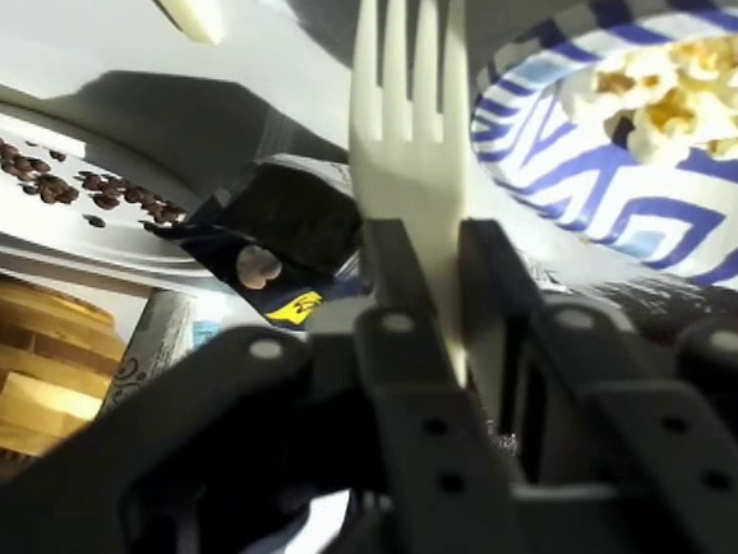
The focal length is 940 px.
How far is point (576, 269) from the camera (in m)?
0.406
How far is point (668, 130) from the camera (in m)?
0.228
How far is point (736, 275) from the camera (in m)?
0.257
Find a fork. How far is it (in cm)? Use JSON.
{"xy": [407, 129], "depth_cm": 18.2}
